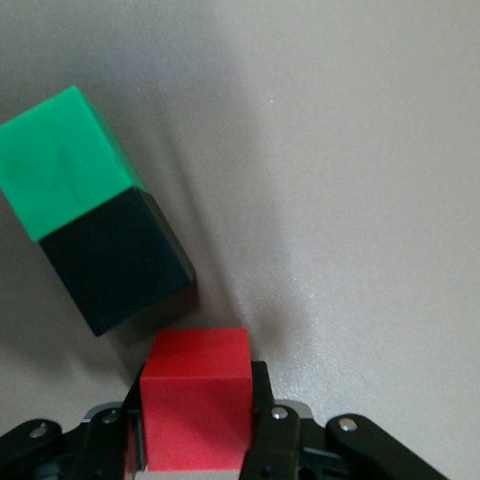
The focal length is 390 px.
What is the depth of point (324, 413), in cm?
16.2
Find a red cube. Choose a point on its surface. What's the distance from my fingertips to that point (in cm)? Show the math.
Where the fingertips would meet: at (203, 382), depth ≈ 16.4 cm
Red cube: at (197, 389), depth ≈ 11.6 cm
Ahead = object depth − fingertip depth = 11.6 − 16.4 = -4.8 cm
Right of the fingertips ≈ 0.1 cm
Down from the fingertips ≈ -1.5 cm
Distance = √(ahead² + right² + down²) = √((-4.8)² + 0.1² + (-1.5)²) = 5.0 cm
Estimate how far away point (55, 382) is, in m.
0.154
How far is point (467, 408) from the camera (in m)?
0.166
